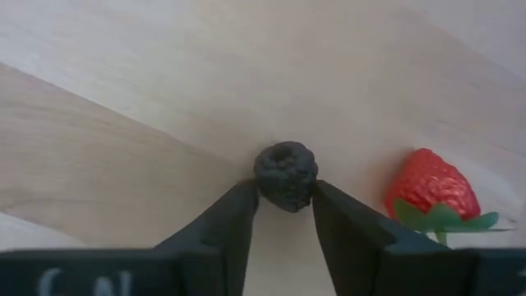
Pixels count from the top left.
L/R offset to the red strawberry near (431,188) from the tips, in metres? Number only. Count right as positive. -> 0.050
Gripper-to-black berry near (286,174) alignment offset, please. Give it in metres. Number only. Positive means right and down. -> [-0.002, -0.014]
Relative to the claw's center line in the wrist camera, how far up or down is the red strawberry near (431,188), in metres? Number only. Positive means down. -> -0.009
